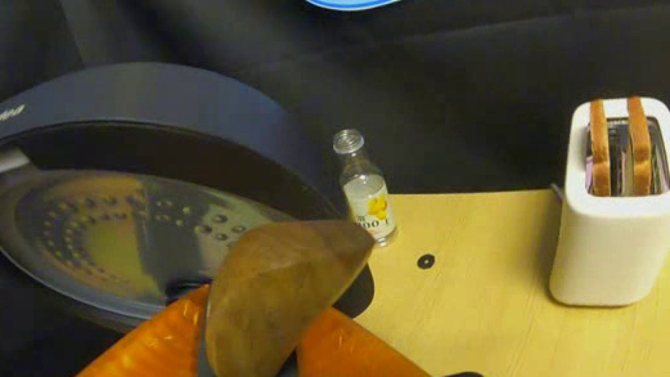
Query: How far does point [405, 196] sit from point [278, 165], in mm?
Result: approx. 587mm
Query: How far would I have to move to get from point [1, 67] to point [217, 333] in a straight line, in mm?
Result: approx. 783mm
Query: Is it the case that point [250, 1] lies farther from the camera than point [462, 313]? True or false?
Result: true
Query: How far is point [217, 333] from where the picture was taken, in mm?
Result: approx. 91mm
